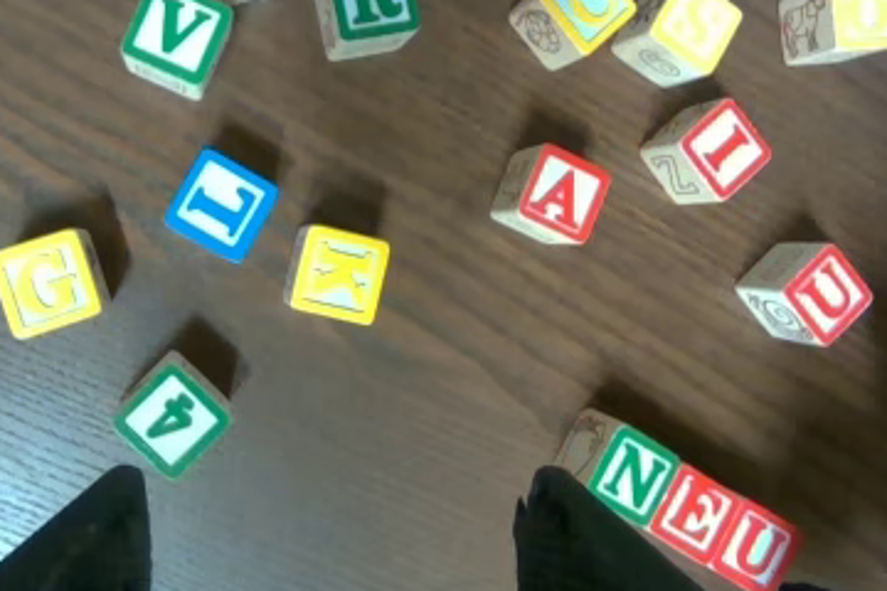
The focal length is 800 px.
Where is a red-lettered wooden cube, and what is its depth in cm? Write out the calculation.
Location: (550, 195)
Edge pixels: (506, 175), (597, 214)
Apparent size = √((597 - 506)² + (214 - 175)²) = 99 px
Physical size ≈ 3.6 cm
Depth = focal length · physical size / apparent size = 800 · 3.6 / 99 = 29.1 cm
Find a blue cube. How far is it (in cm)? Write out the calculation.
Location: (227, 200)
Edge pixels: (185, 185), (263, 228)
Apparent size = √((263 - 185)² + (228 - 185)²) = 89 px
Physical size ≈ 3.0 cm
Depth = focal length · physical size / apparent size = 800 · 3.0 / 89 = 27.0 cm
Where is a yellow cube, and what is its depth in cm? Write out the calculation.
Location: (52, 286)
Edge pixels: (0, 299), (98, 266)
Apparent size = √((98 - 0)² + (299 - 266)²) = 103 px
Physical size ≈ 3.3 cm
Depth = focal length · physical size / apparent size = 800 · 3.3 / 103 = 25.6 cm
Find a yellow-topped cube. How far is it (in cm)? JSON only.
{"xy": [671, 45], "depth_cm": 30.1}
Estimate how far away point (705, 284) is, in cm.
33.5
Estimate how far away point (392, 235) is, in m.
0.314
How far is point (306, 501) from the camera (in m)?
0.307
